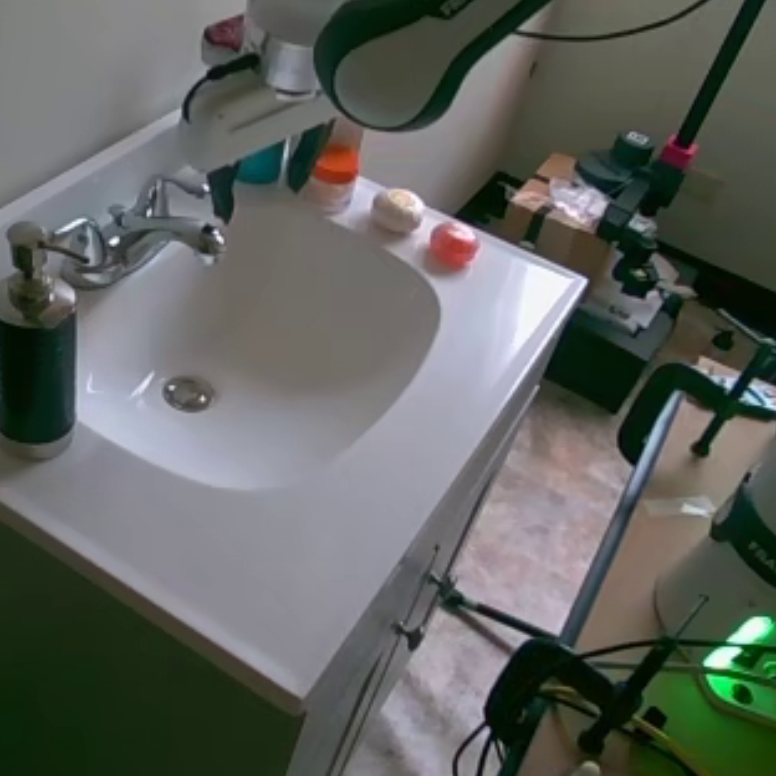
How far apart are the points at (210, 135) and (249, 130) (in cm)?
4.5
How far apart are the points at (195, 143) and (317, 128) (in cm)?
14.8
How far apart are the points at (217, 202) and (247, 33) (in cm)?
18.3
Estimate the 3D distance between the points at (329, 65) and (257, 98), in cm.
14.5
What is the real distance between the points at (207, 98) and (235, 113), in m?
0.027
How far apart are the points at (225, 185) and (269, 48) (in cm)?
14.9
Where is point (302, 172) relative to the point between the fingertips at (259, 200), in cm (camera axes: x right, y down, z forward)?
4.1, -2.5, -1.0
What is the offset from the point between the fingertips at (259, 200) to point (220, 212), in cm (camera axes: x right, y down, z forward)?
-3.8, 1.7, -2.9
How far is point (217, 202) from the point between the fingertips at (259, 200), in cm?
5.6
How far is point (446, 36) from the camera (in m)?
0.625
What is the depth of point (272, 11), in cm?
74.8
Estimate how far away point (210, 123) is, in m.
0.790
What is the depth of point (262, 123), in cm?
83.4
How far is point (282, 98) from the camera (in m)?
0.829
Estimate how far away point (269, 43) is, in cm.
76.5
